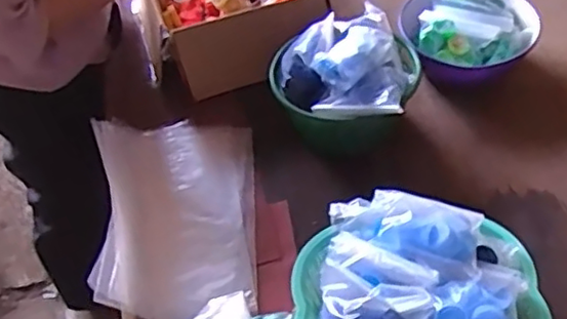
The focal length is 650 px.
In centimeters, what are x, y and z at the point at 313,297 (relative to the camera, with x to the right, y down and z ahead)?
(3.3, 15.2, 71.6)

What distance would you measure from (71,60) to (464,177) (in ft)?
1.910

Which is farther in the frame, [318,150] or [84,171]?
[84,171]

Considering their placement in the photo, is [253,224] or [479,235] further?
[253,224]

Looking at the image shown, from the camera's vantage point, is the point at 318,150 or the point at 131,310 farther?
the point at 318,150

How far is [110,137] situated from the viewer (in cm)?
92.1

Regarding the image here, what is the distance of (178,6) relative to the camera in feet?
3.666

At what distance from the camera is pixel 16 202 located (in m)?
1.868

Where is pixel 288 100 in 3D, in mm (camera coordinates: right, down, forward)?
(7, -82, 906)

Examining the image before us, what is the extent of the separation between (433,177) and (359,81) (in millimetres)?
177

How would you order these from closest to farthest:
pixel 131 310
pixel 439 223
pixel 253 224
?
pixel 439 223
pixel 131 310
pixel 253 224

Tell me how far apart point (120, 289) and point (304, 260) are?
219 mm

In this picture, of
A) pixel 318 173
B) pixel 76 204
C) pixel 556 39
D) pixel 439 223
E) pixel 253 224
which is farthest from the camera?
pixel 76 204

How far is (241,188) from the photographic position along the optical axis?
2.937 feet

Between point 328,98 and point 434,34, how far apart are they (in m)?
0.218

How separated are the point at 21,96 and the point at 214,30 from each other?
1.094 ft

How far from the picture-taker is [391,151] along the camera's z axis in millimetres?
924

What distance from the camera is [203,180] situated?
2.969 ft

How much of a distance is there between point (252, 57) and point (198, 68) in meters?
0.086

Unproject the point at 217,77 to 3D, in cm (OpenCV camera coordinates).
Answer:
(-10.4, -13.0, 103.7)

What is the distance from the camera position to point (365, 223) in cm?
73.7

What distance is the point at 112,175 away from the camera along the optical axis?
861mm

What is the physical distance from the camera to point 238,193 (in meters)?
0.887
